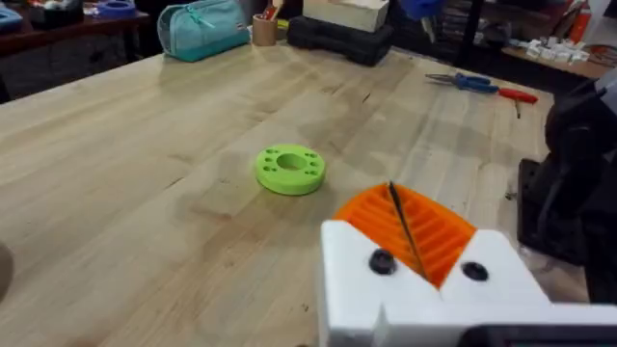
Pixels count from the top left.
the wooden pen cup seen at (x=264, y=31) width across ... 6 cm
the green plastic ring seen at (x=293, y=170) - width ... 8 cm
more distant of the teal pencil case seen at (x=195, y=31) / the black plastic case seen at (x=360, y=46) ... The black plastic case
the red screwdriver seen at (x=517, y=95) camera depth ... 77 cm
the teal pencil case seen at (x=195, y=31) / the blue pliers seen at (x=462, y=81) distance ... 58 cm
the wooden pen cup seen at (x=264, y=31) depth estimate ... 82 cm
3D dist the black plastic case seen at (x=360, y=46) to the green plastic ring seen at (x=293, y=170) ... 46 cm
